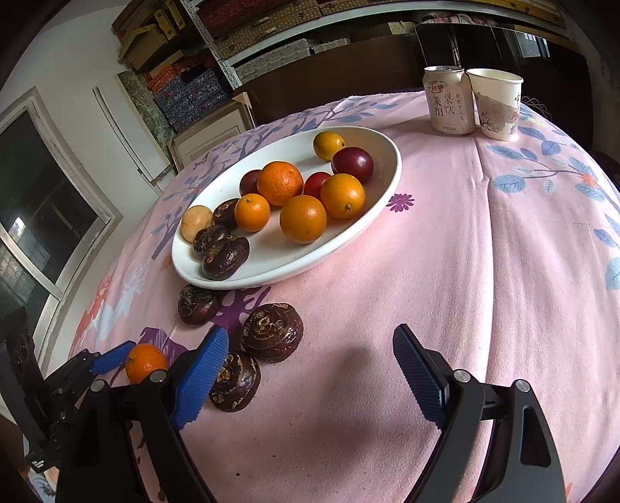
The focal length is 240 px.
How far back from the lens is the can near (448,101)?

20.0 centimetres.

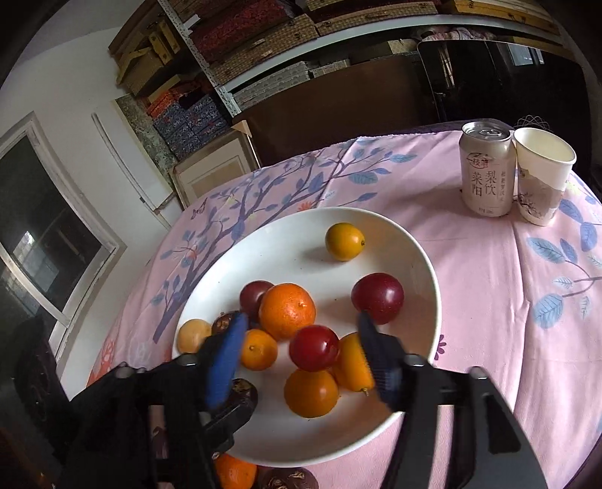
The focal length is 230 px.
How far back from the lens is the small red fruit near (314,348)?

12.0 centimetres.

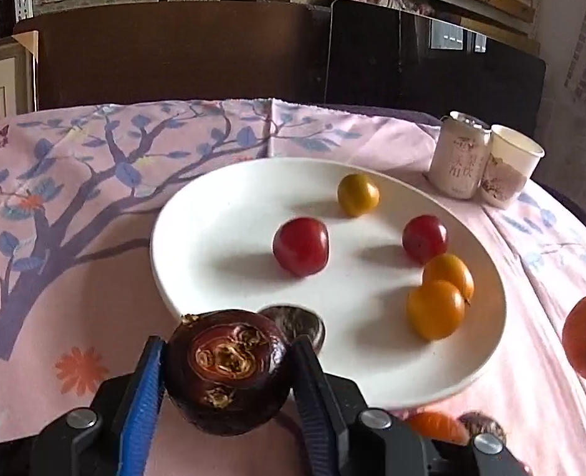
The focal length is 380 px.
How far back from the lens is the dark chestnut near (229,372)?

10.3 centimetres.

